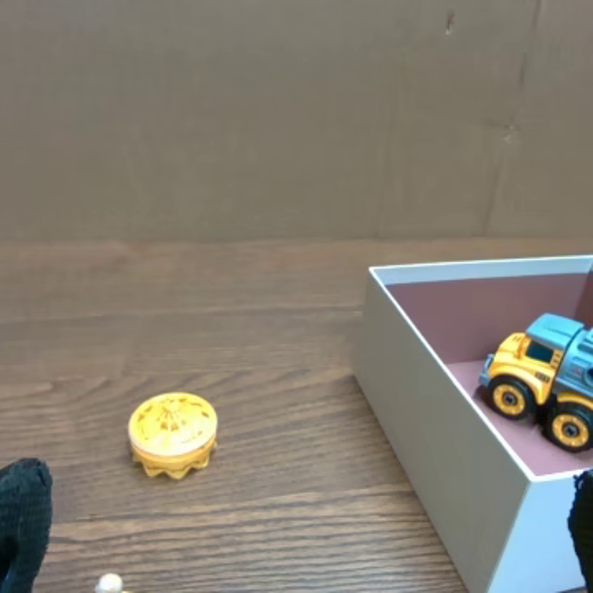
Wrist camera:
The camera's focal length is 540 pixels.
how far to the yellow round toy from the fingertips 0.240m
Would you say the truck is less than 0.1m from the gripper's fingertips? no
